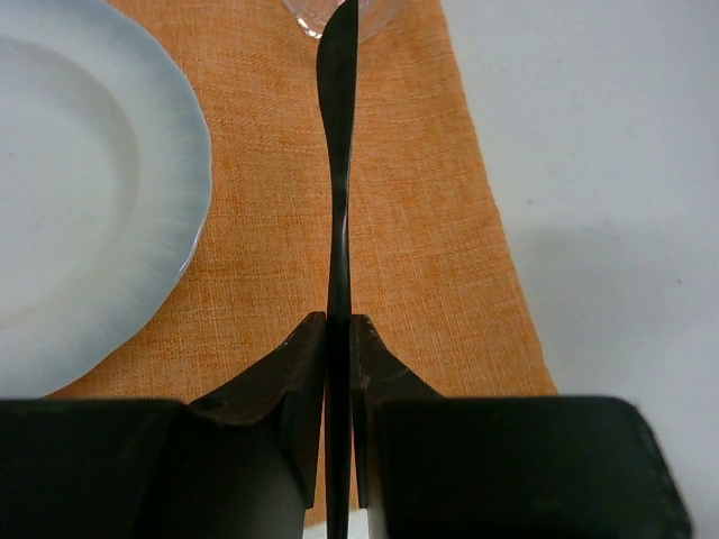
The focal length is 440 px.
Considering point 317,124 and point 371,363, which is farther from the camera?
point 317,124

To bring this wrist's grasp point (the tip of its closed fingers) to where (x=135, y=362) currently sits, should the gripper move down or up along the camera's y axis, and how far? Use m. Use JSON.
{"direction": "down", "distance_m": 0.020}

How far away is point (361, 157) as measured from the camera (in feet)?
0.785

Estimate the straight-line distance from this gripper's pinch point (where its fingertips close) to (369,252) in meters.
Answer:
0.084

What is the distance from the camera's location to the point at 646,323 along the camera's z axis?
281 mm

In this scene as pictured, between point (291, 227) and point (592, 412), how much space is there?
19.6 cm

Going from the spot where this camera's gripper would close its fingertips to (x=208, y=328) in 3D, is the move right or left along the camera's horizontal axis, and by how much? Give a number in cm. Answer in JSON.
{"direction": "left", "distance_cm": 6.3}

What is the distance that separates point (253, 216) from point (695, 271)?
30.1 cm

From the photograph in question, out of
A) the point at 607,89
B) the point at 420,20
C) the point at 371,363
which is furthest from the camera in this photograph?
the point at 607,89

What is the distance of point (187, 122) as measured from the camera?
17.7 cm

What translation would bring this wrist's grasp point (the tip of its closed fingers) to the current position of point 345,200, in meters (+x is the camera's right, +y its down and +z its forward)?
(0.000, -0.042, 0.004)

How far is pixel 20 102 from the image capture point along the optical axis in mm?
184

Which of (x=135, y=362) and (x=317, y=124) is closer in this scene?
(x=135, y=362)

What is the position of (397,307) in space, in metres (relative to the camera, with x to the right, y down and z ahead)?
(0.018, 0.016, 0.224)

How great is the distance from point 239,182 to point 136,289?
3.15 inches

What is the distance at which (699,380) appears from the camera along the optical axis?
0.929ft

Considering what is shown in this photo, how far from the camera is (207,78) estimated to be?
0.715 feet

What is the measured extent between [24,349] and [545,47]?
35.0 cm

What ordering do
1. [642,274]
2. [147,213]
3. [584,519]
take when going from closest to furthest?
[584,519]
[147,213]
[642,274]

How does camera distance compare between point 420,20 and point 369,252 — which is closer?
point 369,252

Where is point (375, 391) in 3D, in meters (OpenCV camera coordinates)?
(0.002, 0.022, 0.082)

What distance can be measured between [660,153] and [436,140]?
0.192 m

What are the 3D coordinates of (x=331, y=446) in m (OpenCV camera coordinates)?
(-0.009, 0.050, 0.129)

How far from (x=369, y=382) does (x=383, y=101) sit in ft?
0.669

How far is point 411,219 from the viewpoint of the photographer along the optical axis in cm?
23.7

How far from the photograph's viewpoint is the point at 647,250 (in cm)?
29.5

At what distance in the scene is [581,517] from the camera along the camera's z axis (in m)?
0.030
